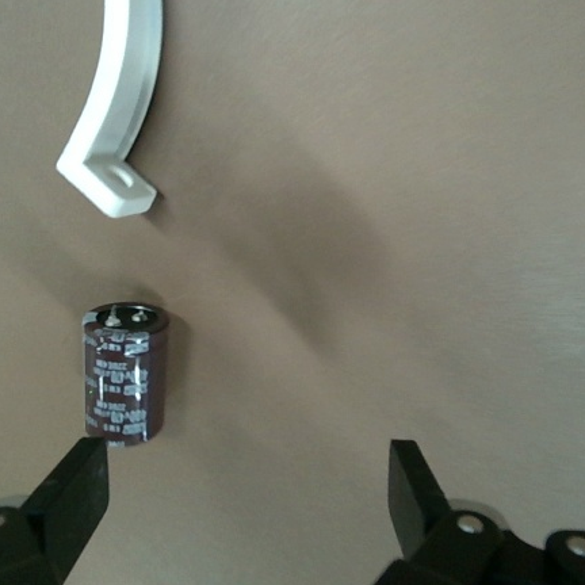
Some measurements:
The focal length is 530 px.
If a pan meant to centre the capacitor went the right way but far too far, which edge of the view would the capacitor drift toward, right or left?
right
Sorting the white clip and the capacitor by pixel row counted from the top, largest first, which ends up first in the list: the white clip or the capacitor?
the capacitor
